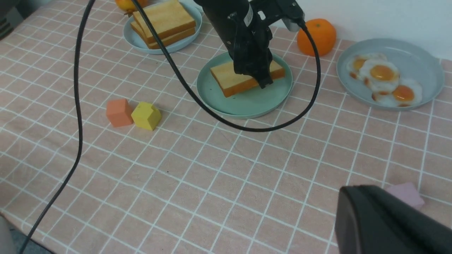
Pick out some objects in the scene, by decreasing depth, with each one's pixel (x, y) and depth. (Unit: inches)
- light blue plate: [130, 36], 29.8 in
- bread slice: [168, 18], 28.7 in
- bread slice: [167, 41], 28.2 in
- orange fruit: [323, 34], 24.8 in
- fried egg: [353, 66], 24.8 in
- gray plate: [412, 61], 24.8 in
- green plate: [256, 102], 23.7 in
- fried egg: [381, 76], 23.3 in
- fried egg: [409, 92], 22.6 in
- orange cube: [119, 112], 22.4 in
- yellow block: [146, 115], 22.0 in
- pink block: [407, 192], 17.1 in

